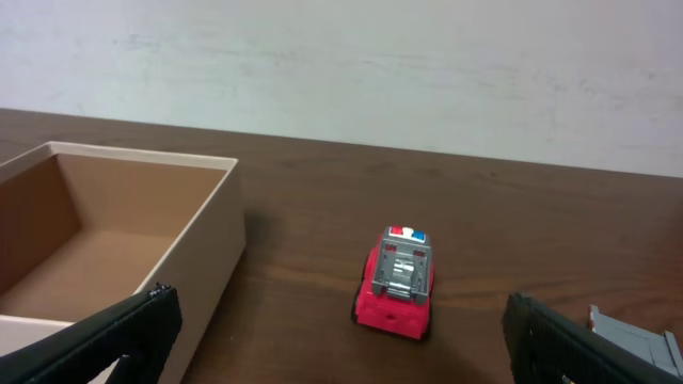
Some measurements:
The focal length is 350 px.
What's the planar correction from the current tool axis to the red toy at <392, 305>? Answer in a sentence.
The in-plane displacement from the gripper axis to the red toy at <392, 305> amounts to 38 millimeters right and 106 millimeters down.

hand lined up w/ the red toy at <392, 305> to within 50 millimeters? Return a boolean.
False

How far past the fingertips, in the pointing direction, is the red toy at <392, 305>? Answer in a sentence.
Along the tool axis, the red toy at <392, 305> sits beyond the tool tip by 119 millimeters.

